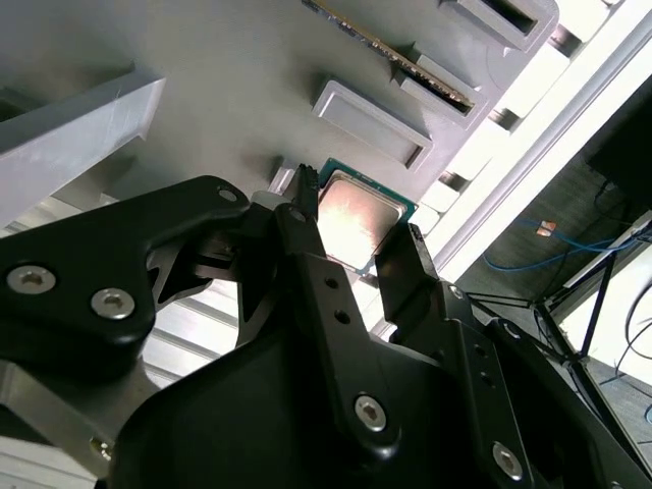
the spot at (449, 205) distance from lens:
22.8 centimeters
the spot at (78, 183) observed depth:
22.2 centimeters
closer: the spot at (557, 248) or the spot at (305, 124):
the spot at (305, 124)
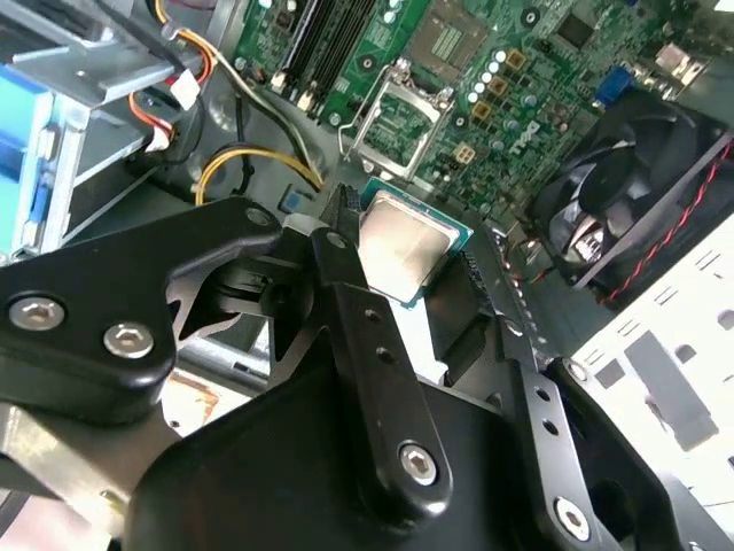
the spot at (352, 123) distance from lens:
31.8 centimeters
the spot at (522, 442) observed depth:
8.1 centimeters
closer: the spot at (205, 312) or the spot at (237, 131):
the spot at (205, 312)
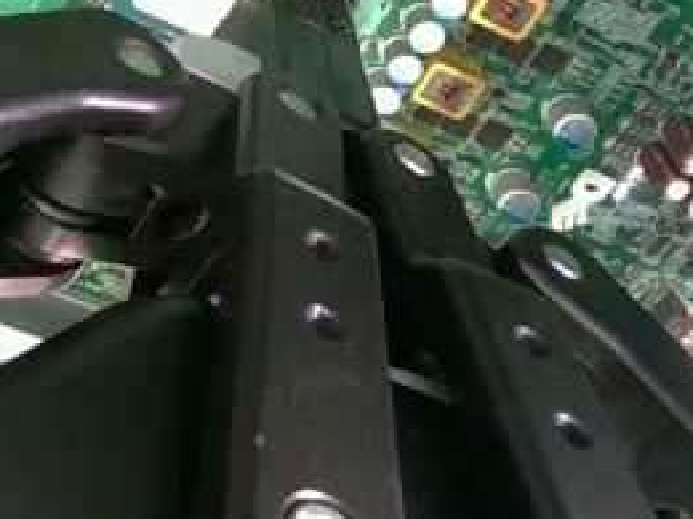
the spot at (606, 355) distance from lens:
11.7 centimeters
the spot at (30, 1) observed depth:
18.3 centimeters
closer: the spot at (675, 475) or the spot at (307, 376):
the spot at (307, 376)
